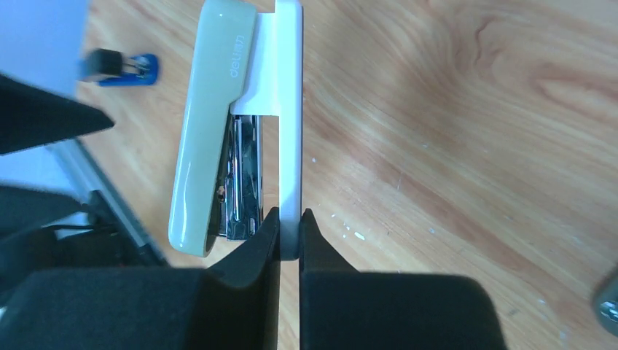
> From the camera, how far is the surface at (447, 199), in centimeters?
Roughly 20.2 centimeters.
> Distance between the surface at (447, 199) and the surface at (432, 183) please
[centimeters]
Roughly 1.4 centimeters.
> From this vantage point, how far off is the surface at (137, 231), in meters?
Roughly 0.444 meters.
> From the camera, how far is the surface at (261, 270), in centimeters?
Roughly 7.5 centimeters.
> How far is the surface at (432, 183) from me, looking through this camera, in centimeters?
Roughly 20.7 centimeters.
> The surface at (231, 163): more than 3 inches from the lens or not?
Yes.
